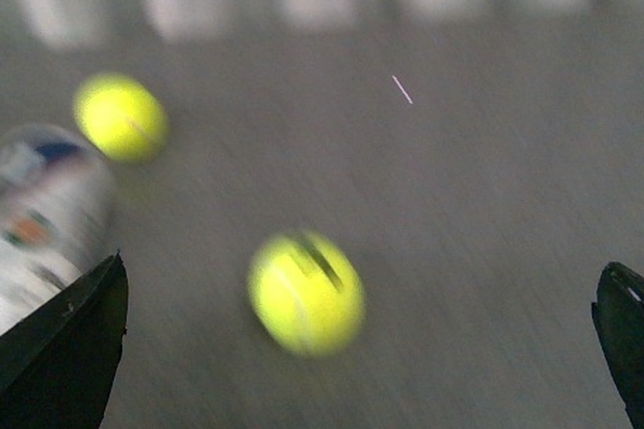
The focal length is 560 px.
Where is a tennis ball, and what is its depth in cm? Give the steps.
Pixel: (304, 289)
Opposite edges: (263, 324), (349, 263)
Size in the image = √((349 − 263)² + (324 − 263)²) = 105 px
Real size ≈ 6.6 cm
Depth = focal length × real size ÷ size in the image = 560 × 6.6 ÷ 105 = 35.2 cm
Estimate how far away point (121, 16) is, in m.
0.675
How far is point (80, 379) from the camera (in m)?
0.084
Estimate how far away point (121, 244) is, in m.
0.460
